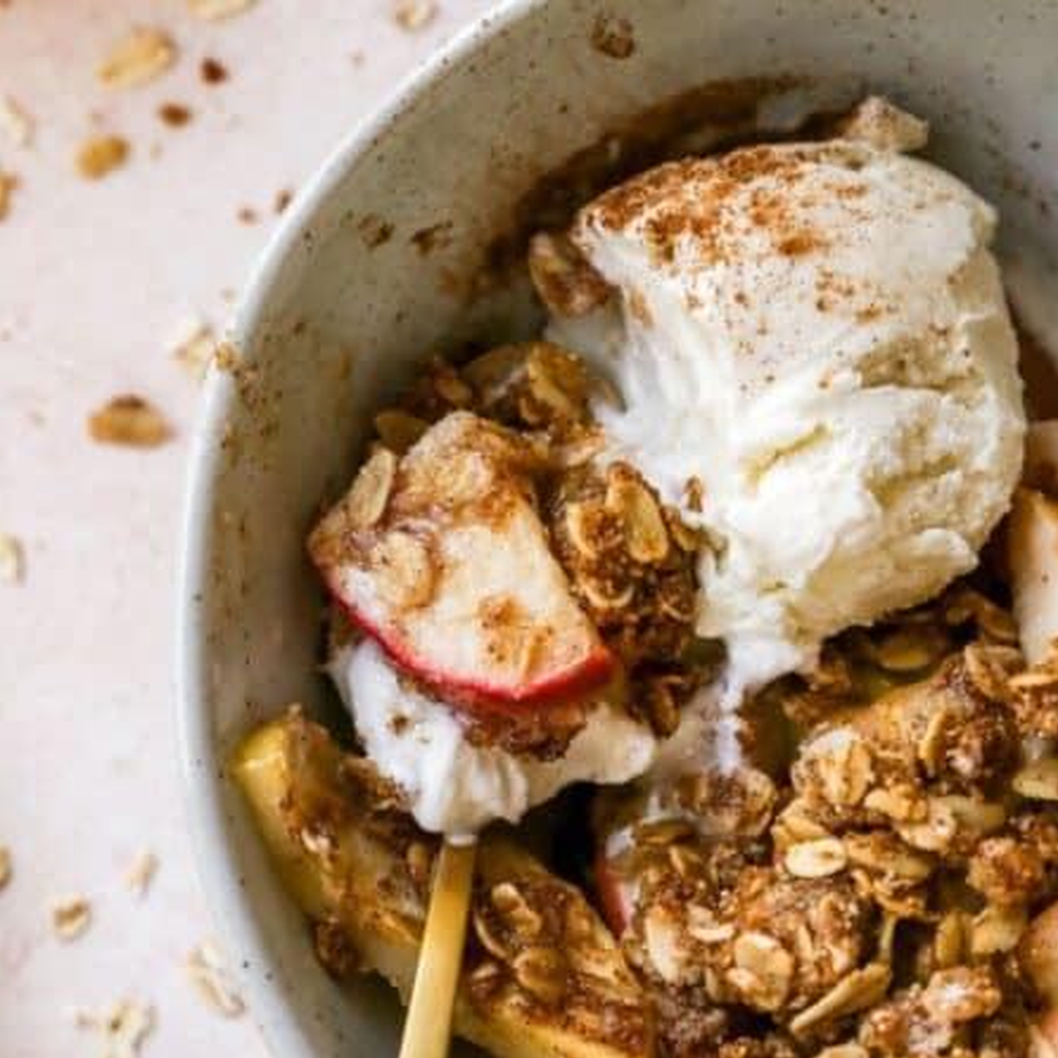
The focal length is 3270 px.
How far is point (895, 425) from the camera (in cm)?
33.9
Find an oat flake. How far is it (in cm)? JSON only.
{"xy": [122, 1035], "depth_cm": 39.1}
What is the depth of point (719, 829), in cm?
34.5
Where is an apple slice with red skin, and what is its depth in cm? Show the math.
Position in the image: (461, 570)
Edge pixels: (373, 456), (558, 700)
Size in the image = sqrt((558 - 373)^2 + (700 - 456)^2) = 306 px
True size ≈ 3.2 cm
Depth = focal length * true size / size in the image = 3270 * 3.2 / 306 = 34.2 cm
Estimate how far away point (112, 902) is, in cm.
39.2
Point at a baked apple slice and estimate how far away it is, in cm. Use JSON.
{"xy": [385, 904], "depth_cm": 33.9}
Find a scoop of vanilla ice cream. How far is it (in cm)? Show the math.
Position in the image: (805, 378)
Edge pixels: (748, 150), (867, 620)
Size in the image = sqrt((867 - 748)^2 + (620 - 150)^2) = 485 px
True size ≈ 5.1 cm
Depth = focal length * true size / size in the image = 3270 * 5.1 / 485 = 34.4 cm
